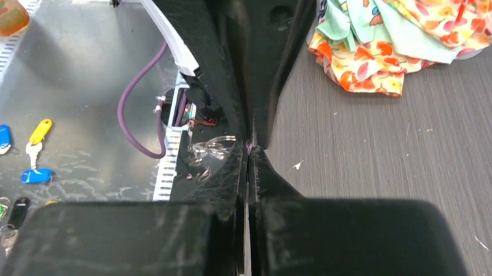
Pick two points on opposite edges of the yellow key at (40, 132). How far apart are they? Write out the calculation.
True size ≈ 5.0 cm
Edge pixels: (33, 144), (49, 119)
Size in pixels = √((49 − 33)² + (144 − 119)²) = 30 px
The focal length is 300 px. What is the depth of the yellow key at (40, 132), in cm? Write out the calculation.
Distance from the camera = focal length × true size ÷ size in pixels = 300 × 5.0 ÷ 30 = 50.0 cm
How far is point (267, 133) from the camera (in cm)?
14.4
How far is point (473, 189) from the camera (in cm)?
47.3
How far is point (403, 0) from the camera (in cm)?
52.4
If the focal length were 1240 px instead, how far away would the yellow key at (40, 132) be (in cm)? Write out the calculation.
Distance from the camera = focal length × true size ÷ size in pixels = 1240 × 5.0 ÷ 30 = 206.7 cm
